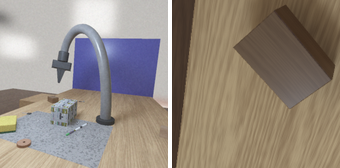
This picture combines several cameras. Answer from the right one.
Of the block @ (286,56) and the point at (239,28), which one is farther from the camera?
It would be the point at (239,28).

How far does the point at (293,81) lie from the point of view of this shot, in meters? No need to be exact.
Its depth is about 0.21 m.

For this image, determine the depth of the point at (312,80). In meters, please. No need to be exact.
I'd say 0.20 m.

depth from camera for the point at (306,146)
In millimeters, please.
It's about 276 mm away.

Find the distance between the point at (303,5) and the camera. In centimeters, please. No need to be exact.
Its depth is about 22 cm.

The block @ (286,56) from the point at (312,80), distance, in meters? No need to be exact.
roughly 0.03 m

